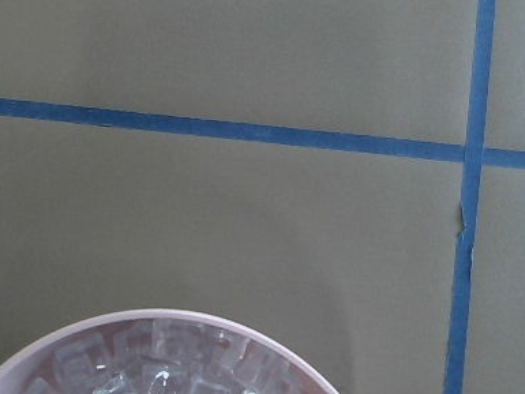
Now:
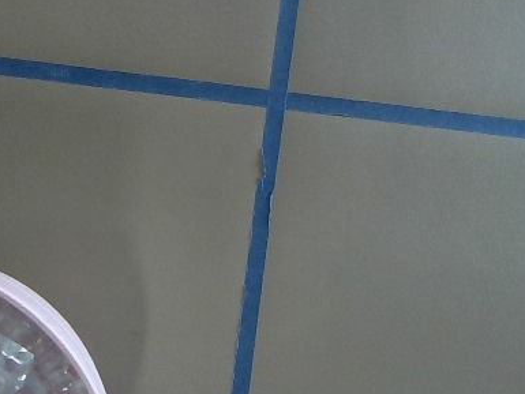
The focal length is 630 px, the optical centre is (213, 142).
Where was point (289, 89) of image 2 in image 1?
[486, 144]
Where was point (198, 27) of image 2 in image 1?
[395, 88]
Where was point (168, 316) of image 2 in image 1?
[375, 371]
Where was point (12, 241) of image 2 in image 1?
[221, 298]
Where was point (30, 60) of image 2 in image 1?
[235, 122]
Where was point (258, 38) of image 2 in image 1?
[453, 97]
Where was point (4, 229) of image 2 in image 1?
[213, 286]
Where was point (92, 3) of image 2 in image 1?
[293, 67]
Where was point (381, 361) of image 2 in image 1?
out of view
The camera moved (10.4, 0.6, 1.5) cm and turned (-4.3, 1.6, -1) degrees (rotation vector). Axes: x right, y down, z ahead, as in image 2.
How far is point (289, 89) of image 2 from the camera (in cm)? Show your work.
Same point in image 1: (486, 144)
Lens distortion: small
Corrected for the turn = (486, 144) rotated by (4.3, -1.6, 1) degrees = (466, 101)
Parallax in x = 466 - 289 = 177 px
Pixels from centre = 466 - 213 = 253 px
Depth = (focal length · move right - pixels from centre · move ahead) / parallax = (630 · 10.4 - 253 · 1.5) / 177 = (6552 - 379.5) / 177 = 6172.5 / 177 = 34.9 cm
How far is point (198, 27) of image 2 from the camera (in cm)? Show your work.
Same point in image 1: (395, 88)
Lens distortion: small
Corrected for the turn = (395, 88) rotated by (4.3, -1.6, 1) degrees = (379, 44)
Parallax in x = 379 - 198 = 181 px
Pixels from centre = 379 - 213 = 166 px
Depth = (focal length · move right - pixels from centre · move ahead) / parallax = (630 · 10.4 - 166 · 1.5) / 181 = (6552 - 249) / 181 = 6303 / 181 = 34.8 cm
